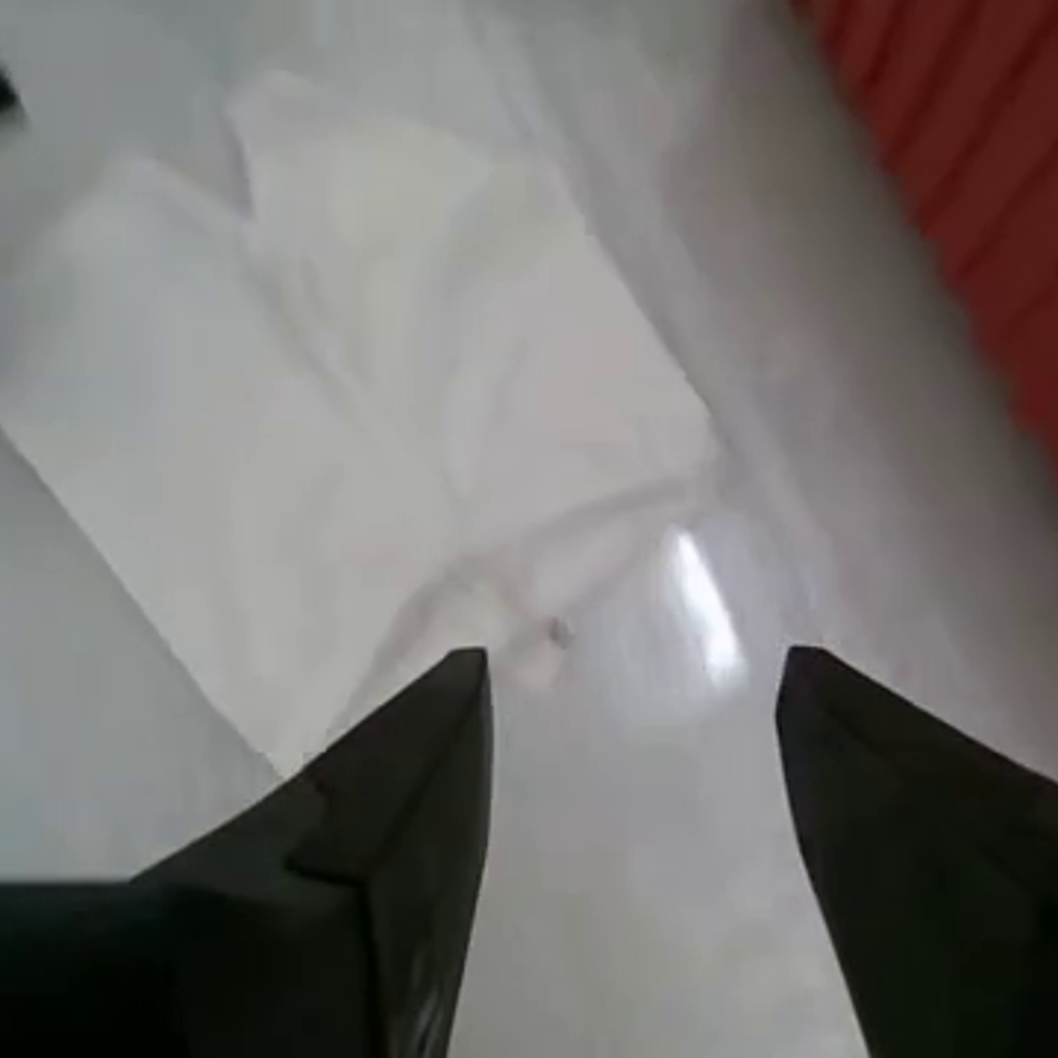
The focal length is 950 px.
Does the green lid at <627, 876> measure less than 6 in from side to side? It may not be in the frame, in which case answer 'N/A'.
N/A
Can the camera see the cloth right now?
Yes
